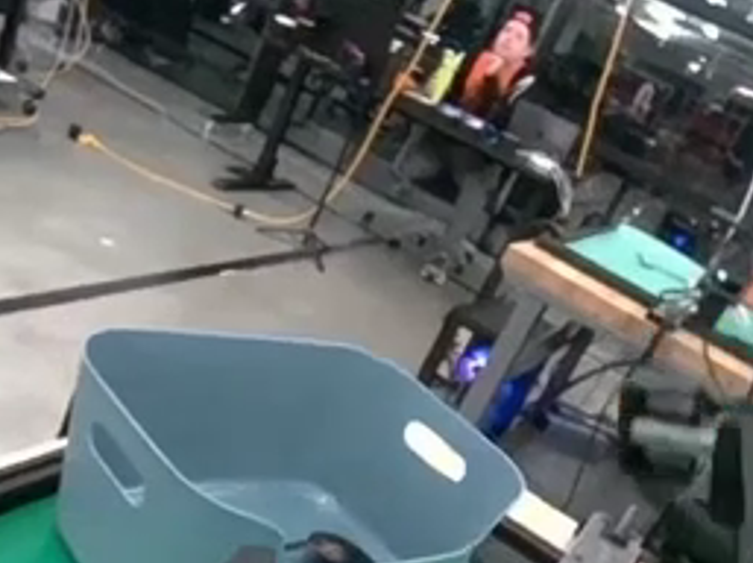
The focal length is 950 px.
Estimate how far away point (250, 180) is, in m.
4.649
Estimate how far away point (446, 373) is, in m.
2.689
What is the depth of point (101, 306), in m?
2.866
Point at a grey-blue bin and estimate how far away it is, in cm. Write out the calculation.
Location: (241, 435)
Endpoints: (64, 474), (508, 508)
Size in the image = √((508 − 64)² + (508 − 474)²) = 445 px
True size ≈ 28.0 cm
Depth = focal length × true size ÷ size in the image = 950 × 28.0 ÷ 445 = 59.8 cm
